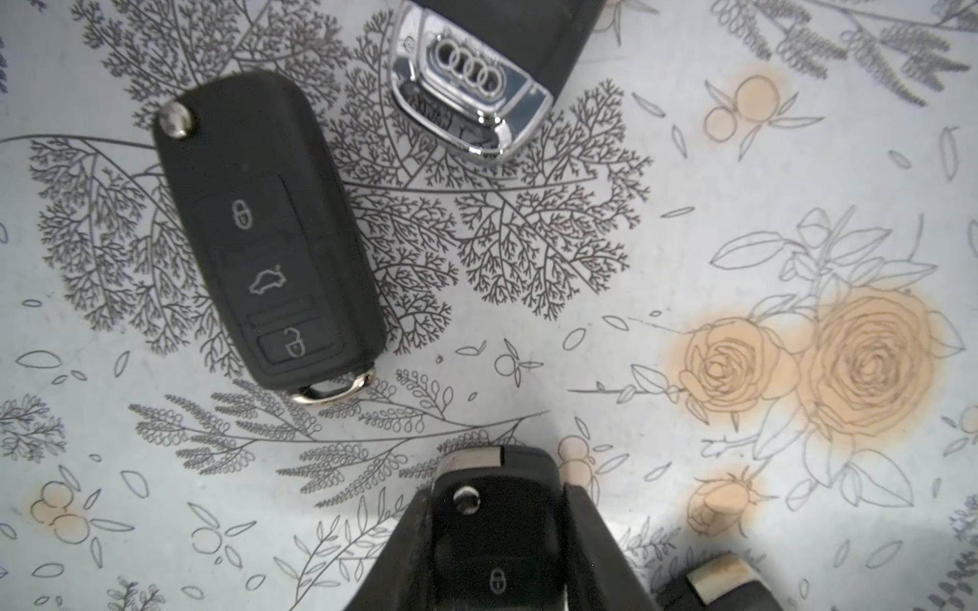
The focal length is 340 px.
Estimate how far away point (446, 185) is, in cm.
8.8
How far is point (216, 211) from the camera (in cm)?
7.1
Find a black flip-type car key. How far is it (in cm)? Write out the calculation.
Pixel: (484, 58)
Edges: (389, 82), (565, 82)
Size in pixels = 565 - 389 = 176 px
True size ≈ 3.9 cm
Depth = focal length × true size / size in pixels = 340 × 3.9 / 176 = 7.5 cm
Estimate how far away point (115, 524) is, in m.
0.097
